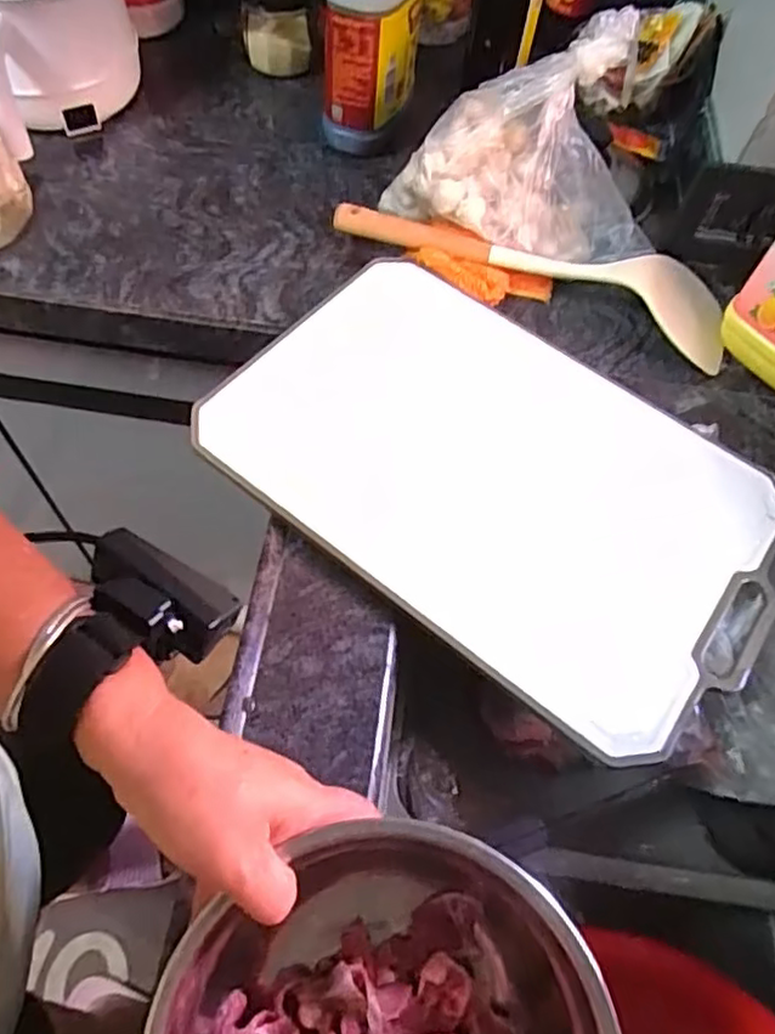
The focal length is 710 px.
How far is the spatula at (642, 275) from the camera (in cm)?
61.4
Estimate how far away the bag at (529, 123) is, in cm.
58.8
